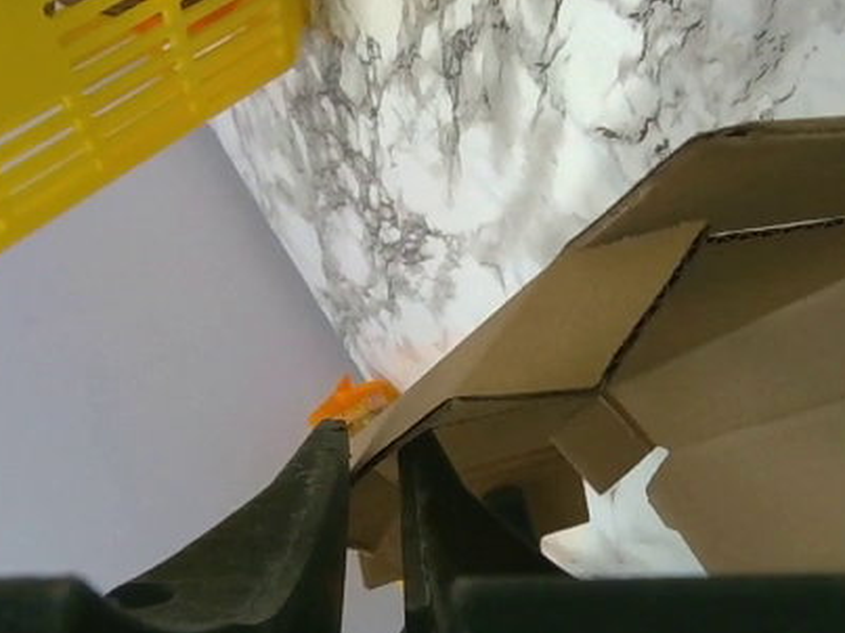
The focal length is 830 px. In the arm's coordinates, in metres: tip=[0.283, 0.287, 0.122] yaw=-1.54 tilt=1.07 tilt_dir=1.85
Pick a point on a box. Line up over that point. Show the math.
Box: at (827, 307)
Spot straight below the gripper: (817, 203)
Error right in the image ~ 0.019 m
Error up in the image ~ -0.006 m
Image right, in the arm's axes = (cos(yaw), sin(yaw)) = (cos(-1.54), sin(-1.54)) = (0.031, -1.000)
Image up, in the arm's axes = (-sin(yaw), cos(yaw)) = (1.000, 0.031)
Move = error right * image right + error up * image up = 0.019 * (0.031, -1.000) + (-0.006) * (1.000, 0.031) = (-0.005, -0.019) m
New position = tip + move = (0.283, 0.287) + (-0.005, -0.019) = (0.278, 0.268) m
Distance to move = sqrt((-0.005)**2 + (-0.019)**2) = 0.01965 m
Lined up already (within 0.02 m)? 0.01965 < 0.02, so yes
